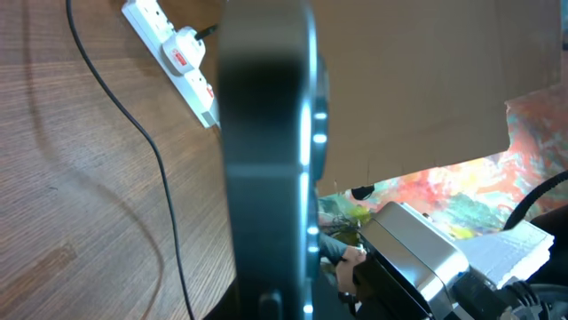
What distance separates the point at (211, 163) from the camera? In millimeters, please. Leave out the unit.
476
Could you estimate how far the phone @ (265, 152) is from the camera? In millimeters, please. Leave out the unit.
48
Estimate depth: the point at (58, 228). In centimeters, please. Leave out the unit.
22.9
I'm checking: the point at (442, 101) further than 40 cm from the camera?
Yes.
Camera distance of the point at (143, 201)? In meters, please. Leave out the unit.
0.319
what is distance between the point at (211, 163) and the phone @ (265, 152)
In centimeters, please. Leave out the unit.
44.4
